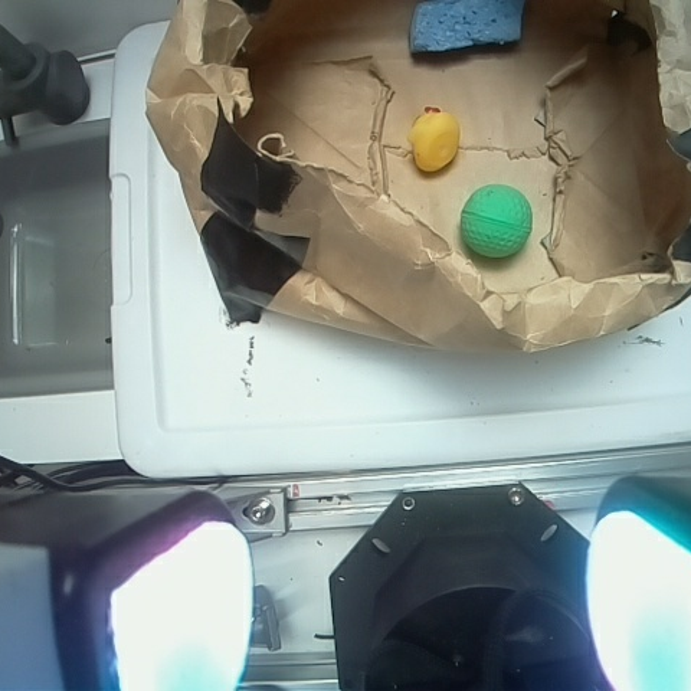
The duck is approximately 1.2 inches in width.
The ball is approximately 1.5 inches in width.
The camera sees the duck at a depth of 10.8 inches.
